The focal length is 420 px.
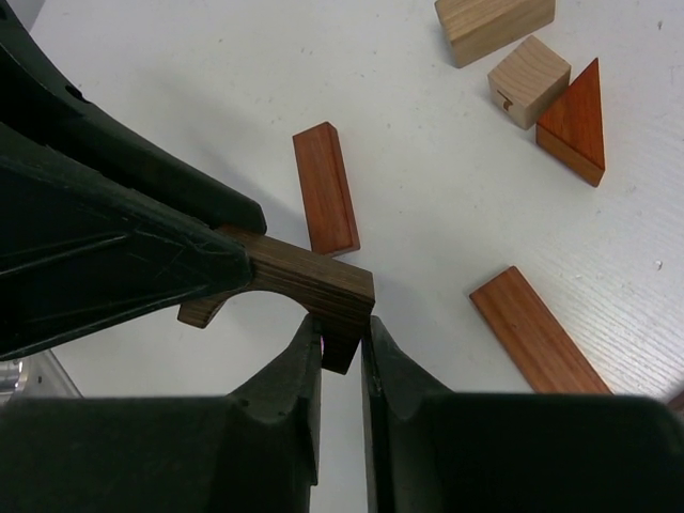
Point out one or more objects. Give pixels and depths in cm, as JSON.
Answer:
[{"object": "pale cube", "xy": [528, 80], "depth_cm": 21.5}, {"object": "red-brown wedge", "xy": [574, 123], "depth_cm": 20.3}, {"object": "dark brown arch block", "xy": [305, 280], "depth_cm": 13.2}, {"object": "tan block", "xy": [494, 24], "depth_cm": 23.1}]

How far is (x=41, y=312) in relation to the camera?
0.118 metres

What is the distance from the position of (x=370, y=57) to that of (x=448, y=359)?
20.7 cm

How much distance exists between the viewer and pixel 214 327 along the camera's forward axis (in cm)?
31.3

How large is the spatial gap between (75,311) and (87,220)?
29mm

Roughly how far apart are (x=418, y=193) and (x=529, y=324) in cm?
10.1

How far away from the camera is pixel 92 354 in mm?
362

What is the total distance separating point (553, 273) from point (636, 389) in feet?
0.221

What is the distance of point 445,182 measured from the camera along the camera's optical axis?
255 mm

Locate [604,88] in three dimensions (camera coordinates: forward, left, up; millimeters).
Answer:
(226, -140, 93)

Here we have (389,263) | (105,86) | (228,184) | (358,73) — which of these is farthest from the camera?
(105,86)

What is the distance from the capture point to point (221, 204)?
15.5 centimetres

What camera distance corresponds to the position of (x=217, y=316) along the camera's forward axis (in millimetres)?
313

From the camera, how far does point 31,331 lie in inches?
4.60

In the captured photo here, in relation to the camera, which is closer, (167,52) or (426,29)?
(426,29)

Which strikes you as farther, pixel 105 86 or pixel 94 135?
pixel 105 86

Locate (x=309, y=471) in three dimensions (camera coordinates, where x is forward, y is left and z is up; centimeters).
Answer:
(8.0, 0.7, -4.0)

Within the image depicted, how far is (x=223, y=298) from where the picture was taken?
0.138 m
